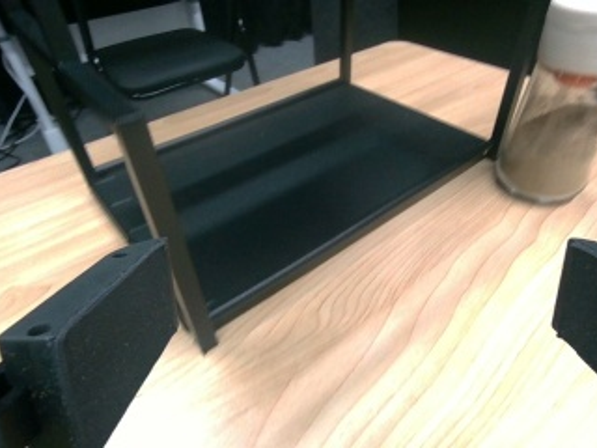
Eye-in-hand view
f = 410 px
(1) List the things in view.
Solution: A black rack, a clear jar of brownish powder with a white lid, a wooden tabletop, a black chair, some cables and two dark gripper fingers.
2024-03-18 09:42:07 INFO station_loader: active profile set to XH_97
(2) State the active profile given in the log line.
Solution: XH_97
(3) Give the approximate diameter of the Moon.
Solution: About 3,475 km
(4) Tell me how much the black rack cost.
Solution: Can't tell from the photo
(5) How far is the surface at (433, 84) from me, looking through this camera?
Solution: 406 millimetres
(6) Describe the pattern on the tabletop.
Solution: Wavy light wood grain
